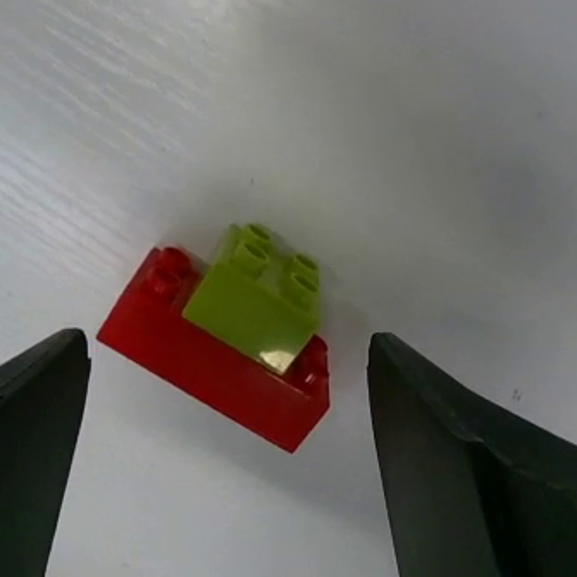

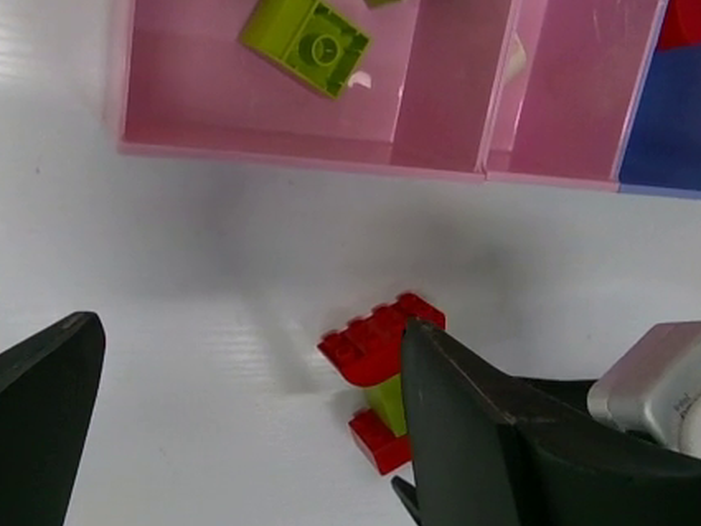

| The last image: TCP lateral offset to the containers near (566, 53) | 0.15 m right |
